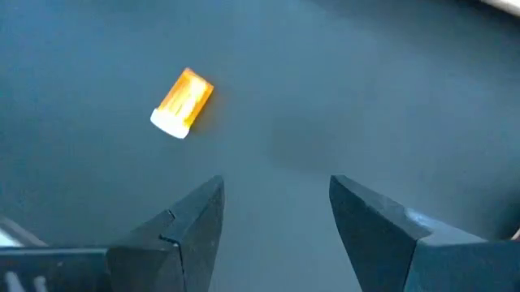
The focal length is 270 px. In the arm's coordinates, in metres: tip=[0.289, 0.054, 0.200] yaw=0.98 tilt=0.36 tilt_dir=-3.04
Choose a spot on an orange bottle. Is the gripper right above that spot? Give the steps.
Orange bottle: pixel (183, 102)
Spot straight below the gripper: (309, 146)
Offset right in the picture ≈ -0.141 m
Offset up in the picture ≈ 0.050 m
Picture right, in the arm's axes = (cos(yaw), sin(yaw)) = (cos(0.98), sin(0.98)) = (0.557, 0.830)
Picture up, in the arm's axes = (-sin(yaw), cos(yaw)) = (-0.830, 0.557)
Move = offset right × picture right + offset up × picture up = -0.141 × (0.557, 0.830) + 0.050 × (-0.830, 0.557) = (-0.120, -0.089) m
New position = tip + move = (0.289, 0.054) + (-0.120, -0.089) = (0.169, -0.035) m
Length of the move = √((-0.120)² + (-0.089)²) = 0.149 m
Lined up (within 0.02 m)? 0.149 ≥ 0.02, so no
